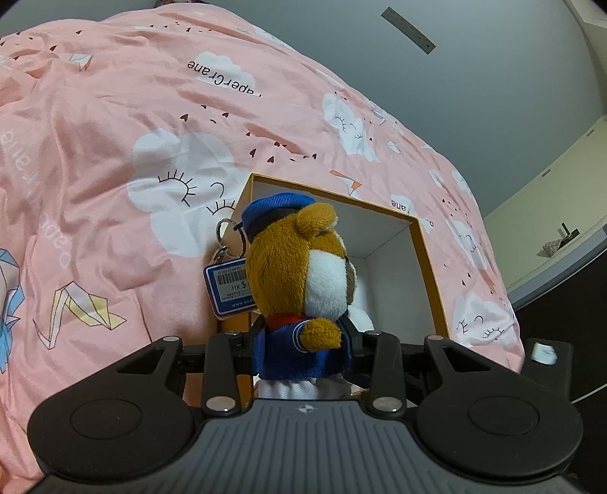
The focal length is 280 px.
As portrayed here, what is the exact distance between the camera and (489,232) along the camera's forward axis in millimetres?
2178

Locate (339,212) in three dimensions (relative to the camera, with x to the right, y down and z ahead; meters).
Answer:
(0.039, -0.046, 0.313)

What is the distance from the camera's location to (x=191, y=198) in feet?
1.070

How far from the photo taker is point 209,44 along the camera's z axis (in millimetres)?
461

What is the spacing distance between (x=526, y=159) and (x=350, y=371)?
271.9cm

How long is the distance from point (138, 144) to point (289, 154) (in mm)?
241

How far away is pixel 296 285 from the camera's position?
11.0 centimetres

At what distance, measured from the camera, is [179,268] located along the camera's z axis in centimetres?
26.4

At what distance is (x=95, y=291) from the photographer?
0.214 m

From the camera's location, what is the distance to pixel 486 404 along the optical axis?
5.2cm

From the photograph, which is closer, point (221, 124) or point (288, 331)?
point (288, 331)

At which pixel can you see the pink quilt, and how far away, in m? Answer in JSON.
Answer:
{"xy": [114, 160], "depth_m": 0.245}

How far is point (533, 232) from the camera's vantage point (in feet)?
5.761

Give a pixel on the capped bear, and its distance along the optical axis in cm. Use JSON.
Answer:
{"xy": [296, 274], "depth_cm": 11.1}

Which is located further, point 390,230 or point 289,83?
point 289,83

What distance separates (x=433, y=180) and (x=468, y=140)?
51.17 inches

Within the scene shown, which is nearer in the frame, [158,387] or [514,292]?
[158,387]

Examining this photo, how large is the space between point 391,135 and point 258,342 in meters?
1.067

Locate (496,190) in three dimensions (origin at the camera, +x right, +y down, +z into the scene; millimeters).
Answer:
(1741, -582, 2105)
